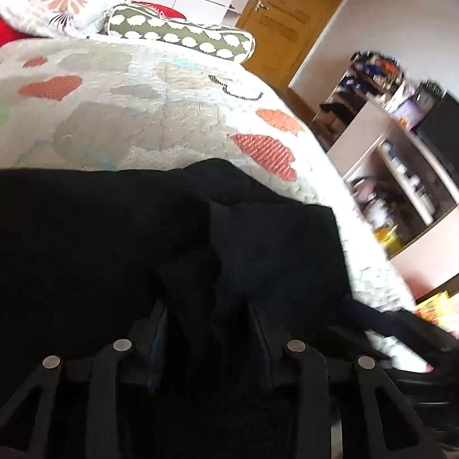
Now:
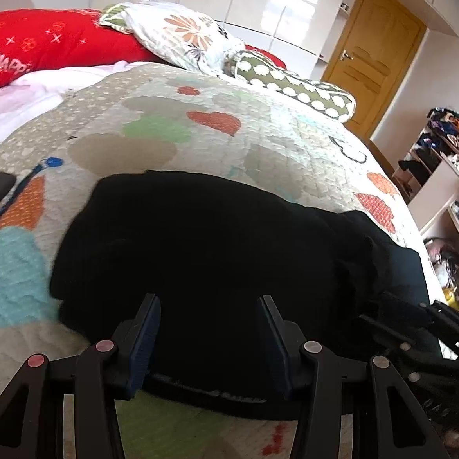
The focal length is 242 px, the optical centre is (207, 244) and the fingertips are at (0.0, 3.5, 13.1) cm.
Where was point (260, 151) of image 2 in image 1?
[87, 109]
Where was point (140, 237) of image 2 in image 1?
out of view
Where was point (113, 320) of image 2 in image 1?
out of view
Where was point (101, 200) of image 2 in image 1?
out of view
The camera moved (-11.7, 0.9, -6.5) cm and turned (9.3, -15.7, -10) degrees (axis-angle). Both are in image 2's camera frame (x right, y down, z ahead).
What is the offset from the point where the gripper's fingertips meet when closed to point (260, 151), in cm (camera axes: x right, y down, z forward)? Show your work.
Same point in image 1: (87, 109)
Lens distortion: too large to triangulate
Depth ≈ 32.5 cm
Right of the camera ≈ 7.6 cm
Down from the camera ≈ -13.5 cm
From the fingertips = (right, down, depth) − fingertips = (7.6, -13.5, 32.5) − (0.0, 3.5, 13.1) = (7.6, -17.0, 19.4) cm
Is that point where the fingertips would close? no
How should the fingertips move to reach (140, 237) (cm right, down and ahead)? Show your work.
Same point in image 1: out of view, so can't triangulate
Depth ≈ 14.4 cm
Right of the camera = (x − centre x) × depth / focal length = (140 − 207) × 14.4 / 242 = -4.0 cm
Down from the camera = (y − centre y) × depth / focal length = (237 − 244) × 14.4 / 242 = -0.4 cm
From the fingertips = (right, down, depth) − fingertips = (-4.0, -0.4, 14.4) − (0.0, 3.5, 13.1) = (-4.0, -3.9, 1.3) cm
Is that point where the fingertips would close? no
